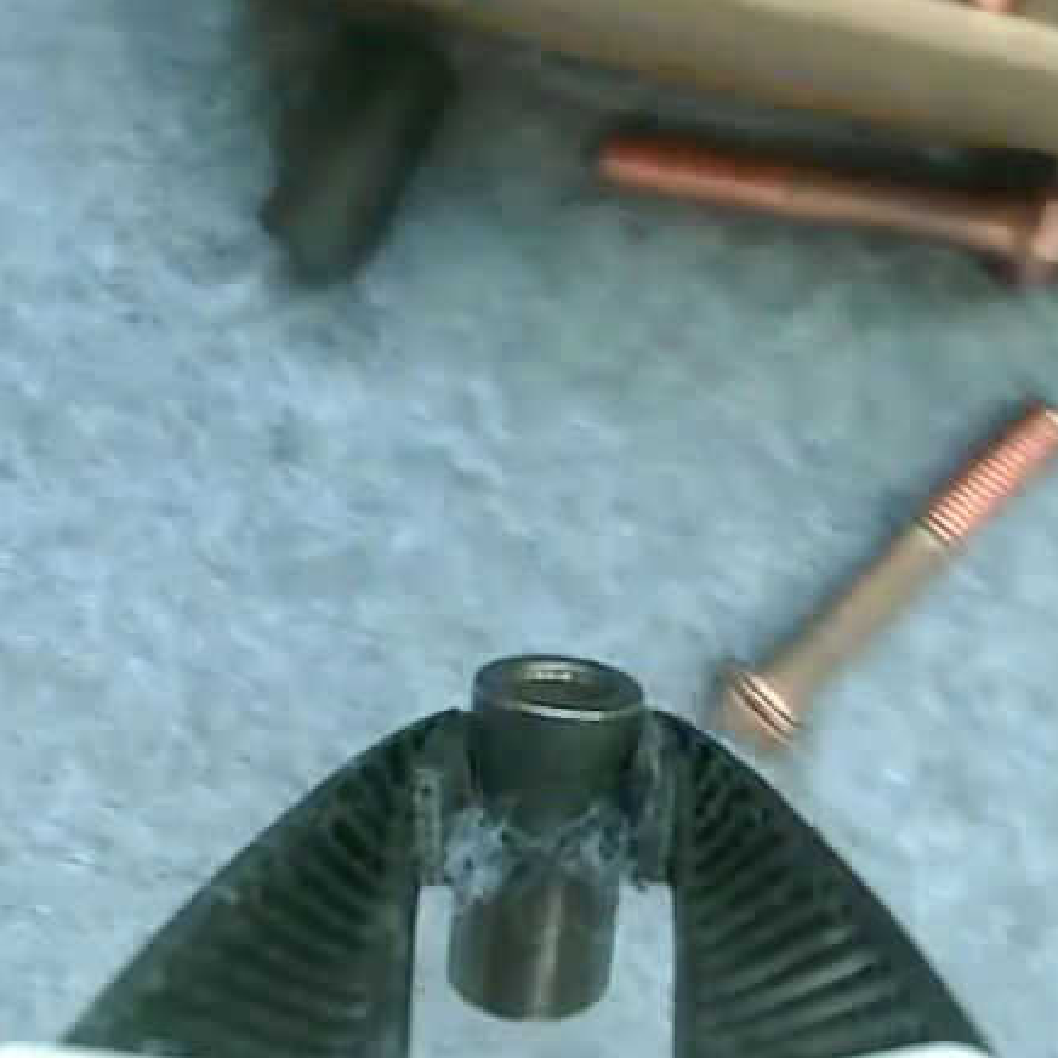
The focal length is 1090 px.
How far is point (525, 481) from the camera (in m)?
0.190
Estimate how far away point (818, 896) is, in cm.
9.5
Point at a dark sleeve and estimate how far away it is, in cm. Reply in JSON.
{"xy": [552, 702], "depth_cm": 11.3}
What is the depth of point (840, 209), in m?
0.170
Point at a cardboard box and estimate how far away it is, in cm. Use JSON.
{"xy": [777, 37], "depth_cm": 13.4}
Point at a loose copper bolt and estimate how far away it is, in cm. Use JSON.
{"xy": [894, 573], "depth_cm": 17.9}
